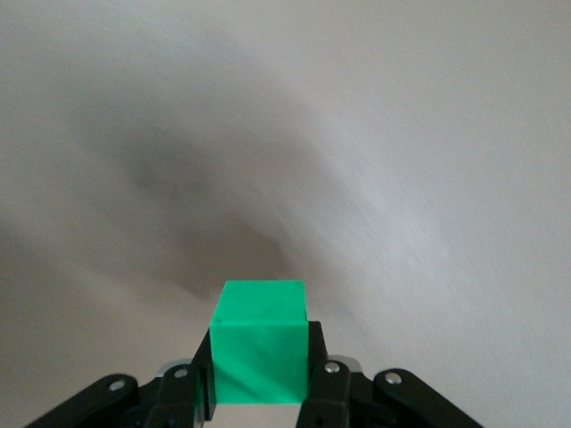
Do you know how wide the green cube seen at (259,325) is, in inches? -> roughly 1.4 in
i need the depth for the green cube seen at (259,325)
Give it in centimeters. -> roughly 12.3 cm
